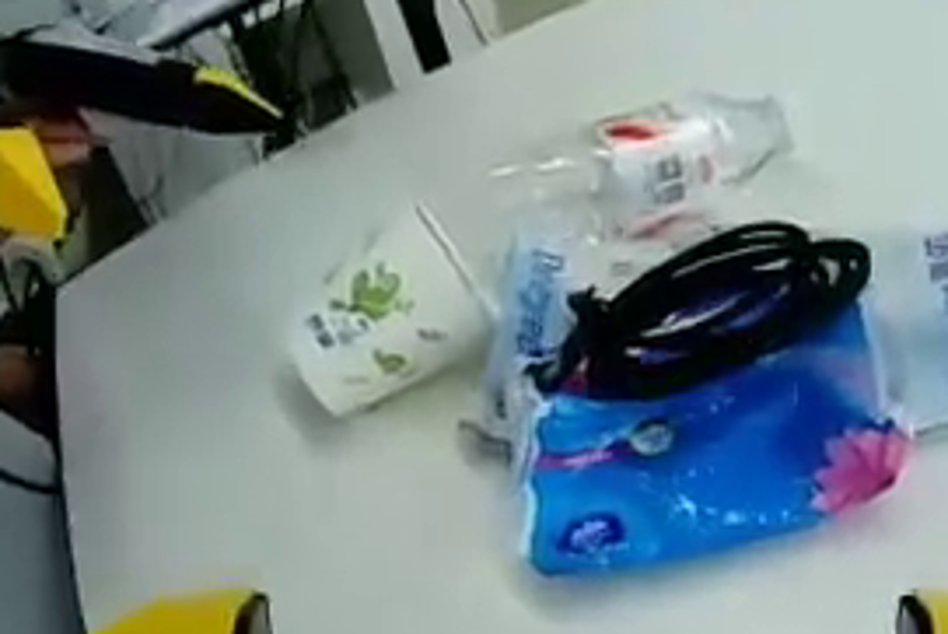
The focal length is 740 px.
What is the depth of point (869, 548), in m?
0.213
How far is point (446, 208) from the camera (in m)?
0.445
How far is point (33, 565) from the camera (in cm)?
27.2
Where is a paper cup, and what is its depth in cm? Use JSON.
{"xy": [400, 313], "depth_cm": 29.0}
